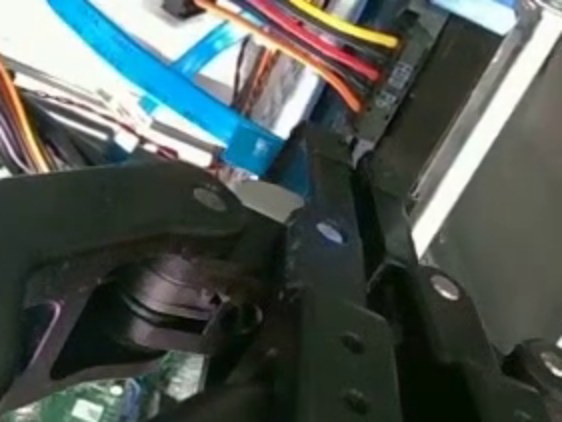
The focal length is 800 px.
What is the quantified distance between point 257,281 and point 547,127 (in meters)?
0.195

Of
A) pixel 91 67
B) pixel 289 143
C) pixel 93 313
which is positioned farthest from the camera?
pixel 91 67

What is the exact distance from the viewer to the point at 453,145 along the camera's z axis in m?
0.175

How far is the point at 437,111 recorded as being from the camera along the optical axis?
171mm

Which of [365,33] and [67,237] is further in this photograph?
[365,33]

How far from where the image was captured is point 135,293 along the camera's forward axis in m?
0.107

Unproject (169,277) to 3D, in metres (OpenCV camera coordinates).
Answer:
(-0.015, 0.009, 0.107)

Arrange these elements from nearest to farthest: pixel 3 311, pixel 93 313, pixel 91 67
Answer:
pixel 3 311
pixel 93 313
pixel 91 67

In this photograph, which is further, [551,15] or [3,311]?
[551,15]

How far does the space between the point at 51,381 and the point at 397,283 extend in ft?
0.183

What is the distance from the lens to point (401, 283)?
12.5cm

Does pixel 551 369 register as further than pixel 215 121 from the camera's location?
No

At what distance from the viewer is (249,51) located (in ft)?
0.880

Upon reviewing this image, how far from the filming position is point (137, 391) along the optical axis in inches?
14.17

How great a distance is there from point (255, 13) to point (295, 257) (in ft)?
0.236

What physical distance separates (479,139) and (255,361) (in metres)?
0.096

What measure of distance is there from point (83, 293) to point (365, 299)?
0.037 m

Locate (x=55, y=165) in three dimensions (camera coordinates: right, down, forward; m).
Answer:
(-0.077, -0.016, 0.271)

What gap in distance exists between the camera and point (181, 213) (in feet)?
0.346

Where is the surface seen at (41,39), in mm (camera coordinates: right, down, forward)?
(-96, -69, 318)

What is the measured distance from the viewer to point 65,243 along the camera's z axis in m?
0.088

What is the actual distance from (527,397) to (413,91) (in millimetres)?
86

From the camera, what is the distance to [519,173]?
0.934 ft
